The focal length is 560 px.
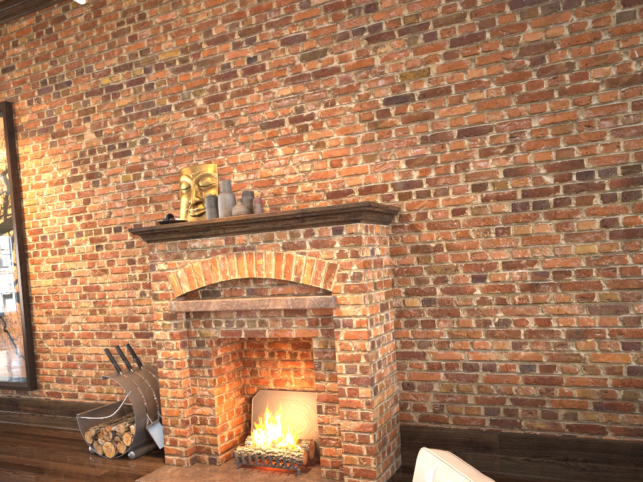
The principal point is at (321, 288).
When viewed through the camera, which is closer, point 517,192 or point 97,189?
point 517,192

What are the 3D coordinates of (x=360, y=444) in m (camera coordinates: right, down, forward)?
(0.26, 1.03, 3.69)

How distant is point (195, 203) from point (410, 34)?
2.15 m

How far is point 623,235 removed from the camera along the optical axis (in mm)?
3420

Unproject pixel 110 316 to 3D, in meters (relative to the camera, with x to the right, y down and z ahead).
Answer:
(-2.03, 0.27, 5.36)

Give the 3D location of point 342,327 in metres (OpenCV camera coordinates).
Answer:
(0.14, 0.26, 3.69)

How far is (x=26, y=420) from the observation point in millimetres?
5979

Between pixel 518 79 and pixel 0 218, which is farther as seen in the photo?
pixel 0 218

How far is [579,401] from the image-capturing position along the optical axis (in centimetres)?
359

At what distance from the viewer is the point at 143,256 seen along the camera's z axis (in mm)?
5123

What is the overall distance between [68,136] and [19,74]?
0.96 m

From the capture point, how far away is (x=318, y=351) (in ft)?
12.8

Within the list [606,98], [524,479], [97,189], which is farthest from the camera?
[97,189]

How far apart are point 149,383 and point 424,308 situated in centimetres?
246

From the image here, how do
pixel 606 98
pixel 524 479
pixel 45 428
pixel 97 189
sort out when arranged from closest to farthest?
pixel 606 98 < pixel 524 479 < pixel 97 189 < pixel 45 428

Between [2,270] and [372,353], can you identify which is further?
[2,270]

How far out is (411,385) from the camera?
13.4 ft

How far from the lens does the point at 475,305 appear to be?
3841 millimetres

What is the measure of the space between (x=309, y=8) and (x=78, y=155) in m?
2.67

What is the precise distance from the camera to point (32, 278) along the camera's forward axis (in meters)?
5.81

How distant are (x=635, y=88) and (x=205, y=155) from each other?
3.19 metres

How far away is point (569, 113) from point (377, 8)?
5.10 ft

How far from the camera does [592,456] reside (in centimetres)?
357
